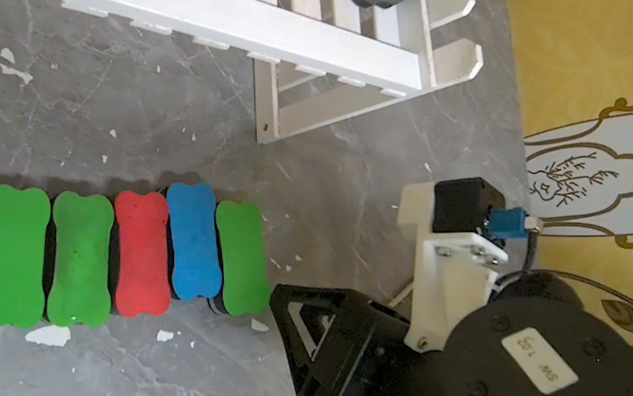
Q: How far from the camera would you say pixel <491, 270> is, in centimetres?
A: 34 centimetres.
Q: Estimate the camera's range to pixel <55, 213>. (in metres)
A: 0.28 metres.
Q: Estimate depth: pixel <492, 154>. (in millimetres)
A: 671 millimetres.
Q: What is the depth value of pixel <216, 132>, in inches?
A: 16 inches.
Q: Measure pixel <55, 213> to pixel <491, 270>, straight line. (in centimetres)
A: 24 centimetres.
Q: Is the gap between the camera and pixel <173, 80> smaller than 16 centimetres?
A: No.
